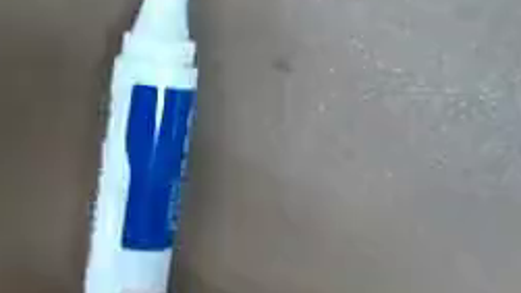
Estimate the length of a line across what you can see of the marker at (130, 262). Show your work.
True size ≈ 1.5 cm
Edges: (87, 257), (171, 268)
Apparent size = √((171 - 87)² + (268 - 257)²) = 85 px
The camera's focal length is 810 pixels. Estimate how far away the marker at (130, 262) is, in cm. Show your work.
Distance from the camera = focal length × true size / apparent size = 810 × 1.5 / 85 = 14.3 cm
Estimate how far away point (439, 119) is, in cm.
14.6
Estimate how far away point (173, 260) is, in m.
0.149
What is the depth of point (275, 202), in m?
0.148
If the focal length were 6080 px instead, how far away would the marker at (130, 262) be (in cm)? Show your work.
Distance from the camera = focal length × true size / apparent size = 6080 × 1.5 / 85 = 107.3 cm
